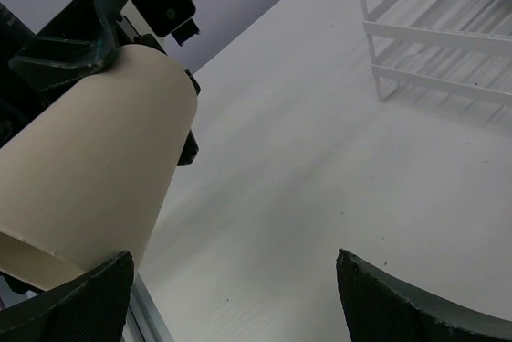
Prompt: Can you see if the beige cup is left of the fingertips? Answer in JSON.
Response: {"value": true}

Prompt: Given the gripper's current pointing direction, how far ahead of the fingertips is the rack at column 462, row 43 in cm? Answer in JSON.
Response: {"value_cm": 21.8}

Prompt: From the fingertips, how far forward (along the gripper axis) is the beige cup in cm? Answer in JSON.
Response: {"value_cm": 1.1}

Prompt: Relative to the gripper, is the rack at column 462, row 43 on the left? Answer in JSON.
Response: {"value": false}

